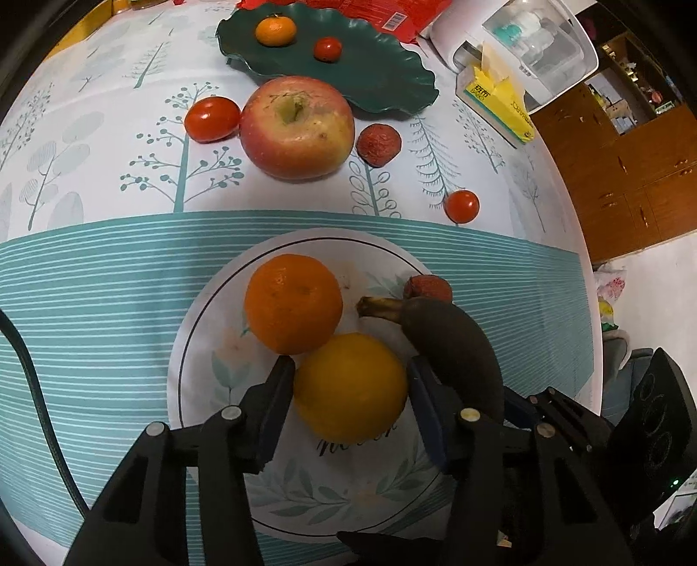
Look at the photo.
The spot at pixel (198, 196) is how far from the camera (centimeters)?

Around 13.3 cm.

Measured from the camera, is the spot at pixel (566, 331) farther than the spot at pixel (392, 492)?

Yes.

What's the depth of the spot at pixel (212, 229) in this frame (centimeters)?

Around 13.4 cm.

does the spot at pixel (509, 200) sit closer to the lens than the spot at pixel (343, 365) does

No.

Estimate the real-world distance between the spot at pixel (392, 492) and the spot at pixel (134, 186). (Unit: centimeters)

Around 25.9 cm.

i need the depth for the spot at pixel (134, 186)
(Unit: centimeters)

Around 11.5 cm.

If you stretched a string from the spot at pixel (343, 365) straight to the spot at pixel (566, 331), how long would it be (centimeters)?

Around 36.1 cm.

